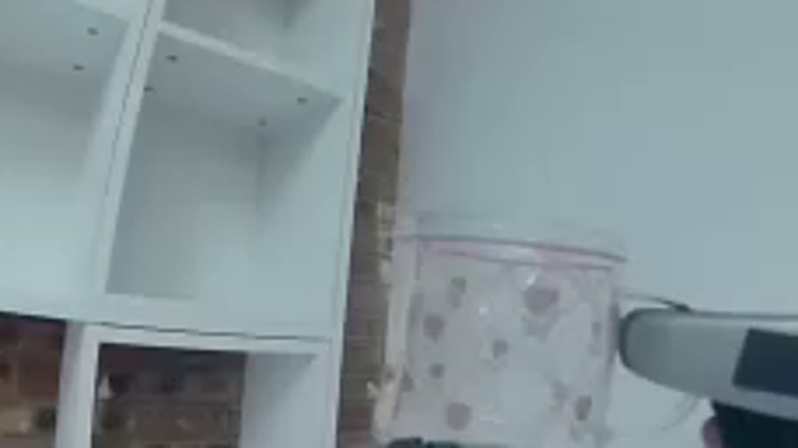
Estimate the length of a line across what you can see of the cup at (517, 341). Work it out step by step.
Real size ≈ 7.6 cm
Edges: (394, 325), (612, 354)
Size in pixels = √((612 − 394)² + (354 − 325)²) = 220 px
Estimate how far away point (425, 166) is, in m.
1.104
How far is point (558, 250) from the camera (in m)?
0.164
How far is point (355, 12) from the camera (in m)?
0.758
